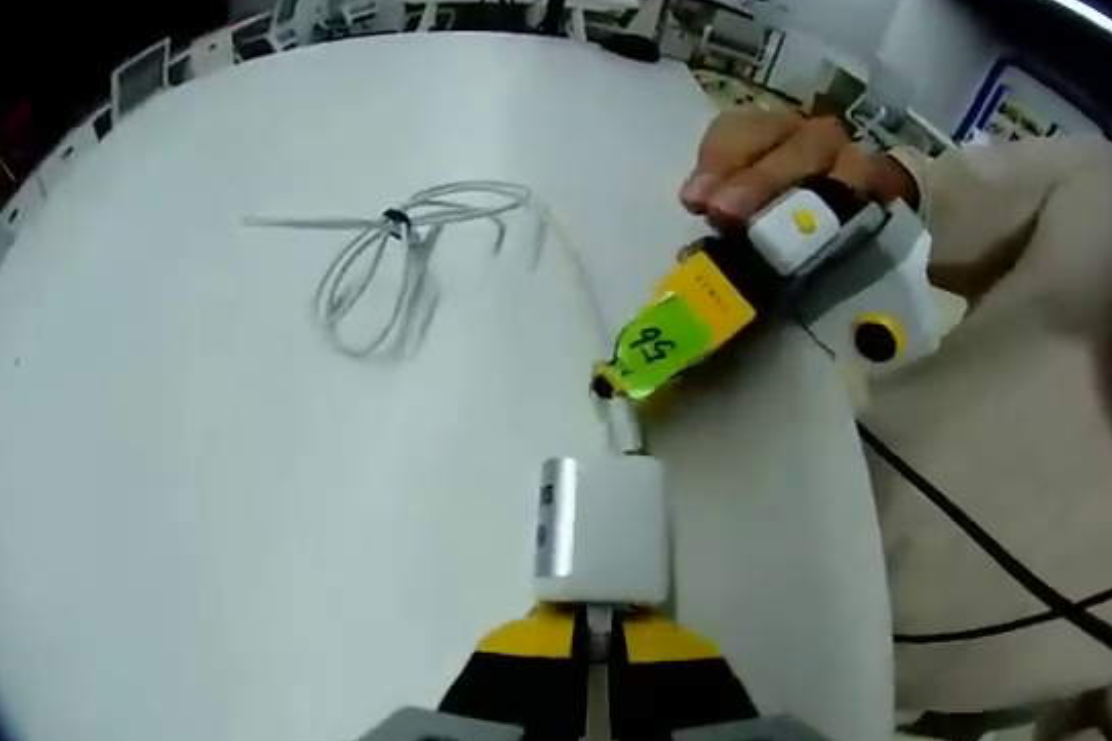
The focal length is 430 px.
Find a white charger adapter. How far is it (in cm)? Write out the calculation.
Location: (604, 524)
Endpoints: (536, 529), (667, 529)
Size in pixels = 667 - 536 = 131 px
True size ≈ 3.5 cm
Distance = focal length × true size / size in pixels = 430 × 3.5 / 131 = 11.5 cm
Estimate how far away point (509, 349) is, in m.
0.177
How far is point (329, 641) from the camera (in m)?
0.107
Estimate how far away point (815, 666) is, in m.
0.126
